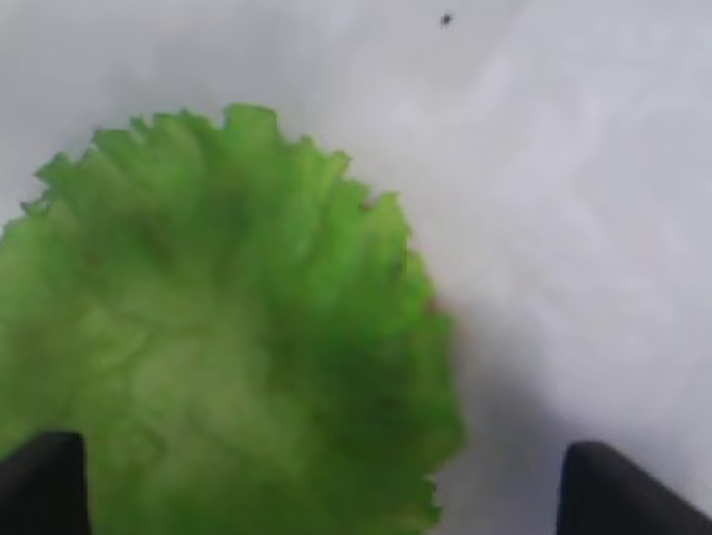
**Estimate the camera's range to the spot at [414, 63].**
Maybe 7.2 inches.

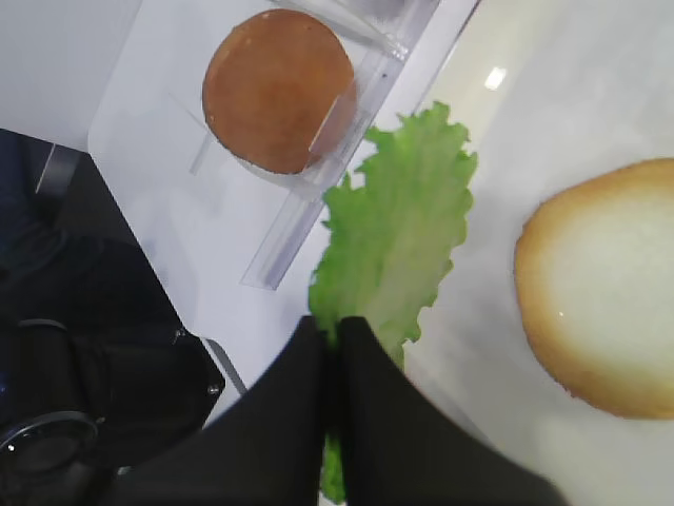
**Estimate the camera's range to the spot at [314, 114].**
Maybe 12.5 inches.

